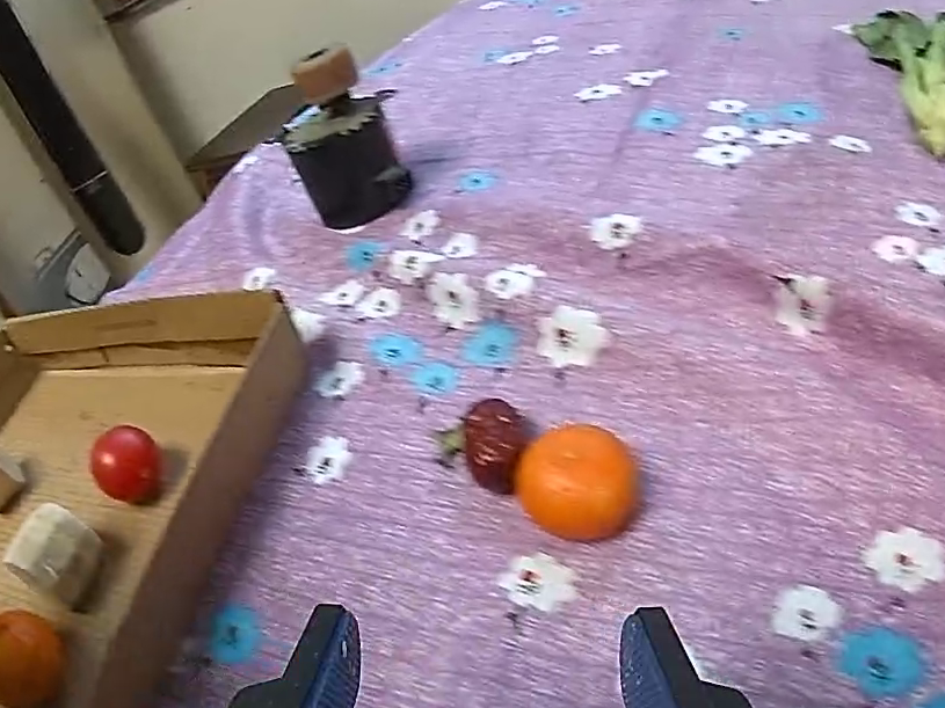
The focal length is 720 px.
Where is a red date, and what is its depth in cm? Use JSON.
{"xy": [496, 443], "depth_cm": 21.6}
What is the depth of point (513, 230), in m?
0.30
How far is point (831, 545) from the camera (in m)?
0.18
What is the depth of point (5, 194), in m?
1.65
